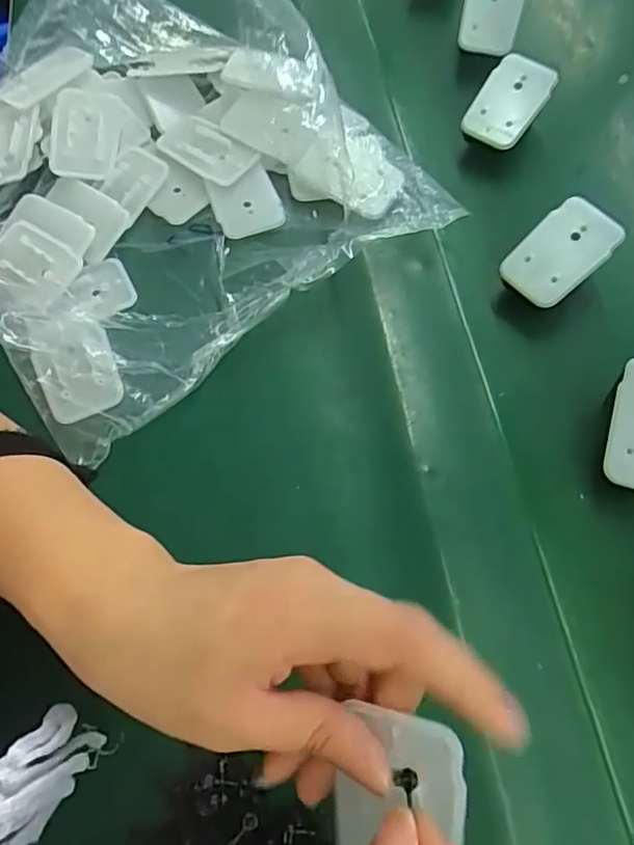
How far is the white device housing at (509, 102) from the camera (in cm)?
39.9
